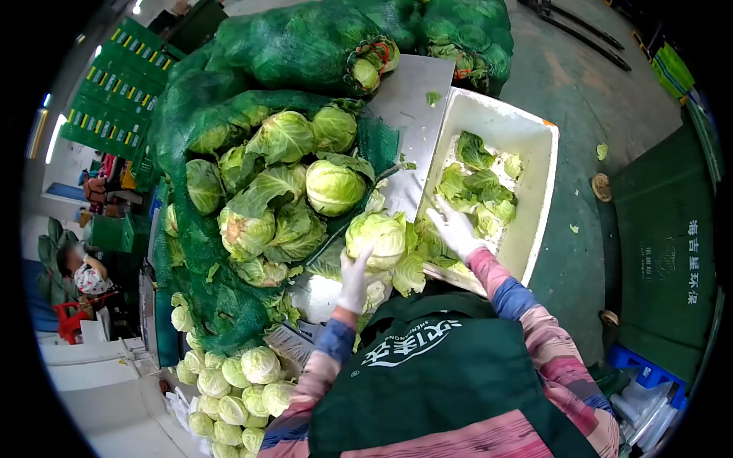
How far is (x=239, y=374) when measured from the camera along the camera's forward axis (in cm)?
55.9

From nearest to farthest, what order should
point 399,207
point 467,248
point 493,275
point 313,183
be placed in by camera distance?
point 493,275 → point 467,248 → point 313,183 → point 399,207

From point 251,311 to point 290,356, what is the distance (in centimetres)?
18.6

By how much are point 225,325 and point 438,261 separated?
88.6 centimetres

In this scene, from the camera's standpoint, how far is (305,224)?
0.53 metres

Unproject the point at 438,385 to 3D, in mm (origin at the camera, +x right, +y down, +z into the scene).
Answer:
(60, 146, 184)

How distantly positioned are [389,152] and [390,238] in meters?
0.27

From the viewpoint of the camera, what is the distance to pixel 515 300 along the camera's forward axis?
325 mm

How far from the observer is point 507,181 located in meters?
0.95

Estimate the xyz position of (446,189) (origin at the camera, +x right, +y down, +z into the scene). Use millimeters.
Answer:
(306, -189, 981)

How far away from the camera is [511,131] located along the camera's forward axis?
800 millimetres

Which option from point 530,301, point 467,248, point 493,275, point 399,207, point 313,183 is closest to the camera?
point 530,301

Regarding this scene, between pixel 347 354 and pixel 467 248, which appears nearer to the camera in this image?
pixel 347 354

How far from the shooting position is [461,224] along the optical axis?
45.7 cm

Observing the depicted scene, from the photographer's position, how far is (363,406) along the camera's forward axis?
18.9 cm

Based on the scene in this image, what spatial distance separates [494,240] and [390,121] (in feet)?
2.23

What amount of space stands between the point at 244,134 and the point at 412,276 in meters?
0.60

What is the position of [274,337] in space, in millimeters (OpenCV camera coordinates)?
(-318, 326, 628)

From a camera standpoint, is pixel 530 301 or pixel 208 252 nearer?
pixel 530 301

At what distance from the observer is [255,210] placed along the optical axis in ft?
1.50

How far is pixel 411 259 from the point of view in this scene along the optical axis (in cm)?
61.7

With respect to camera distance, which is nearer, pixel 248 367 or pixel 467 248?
pixel 467 248

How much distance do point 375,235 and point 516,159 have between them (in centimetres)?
84.4
